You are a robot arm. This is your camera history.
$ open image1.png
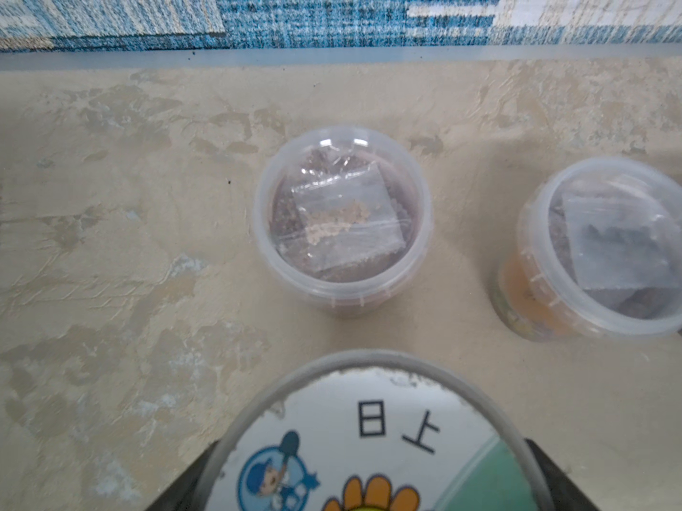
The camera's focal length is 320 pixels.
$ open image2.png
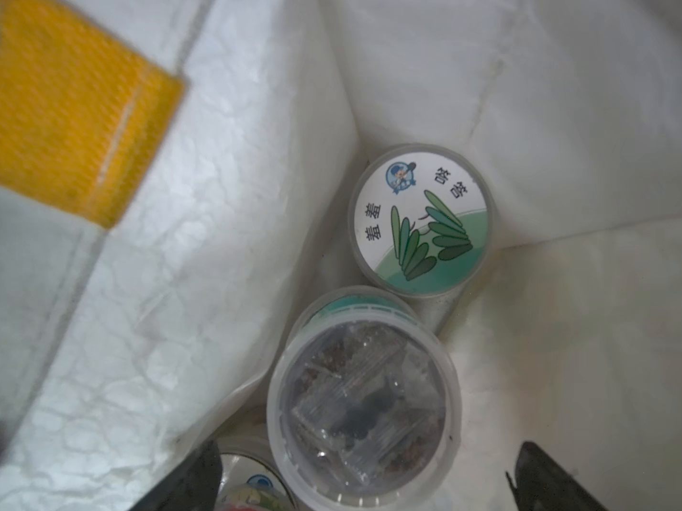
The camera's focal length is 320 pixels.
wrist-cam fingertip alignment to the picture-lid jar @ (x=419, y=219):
3 cm right, 4 cm up
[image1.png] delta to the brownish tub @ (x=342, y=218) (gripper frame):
1 cm left, 5 cm up, 6 cm forward
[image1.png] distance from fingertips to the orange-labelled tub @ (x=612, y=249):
12 cm
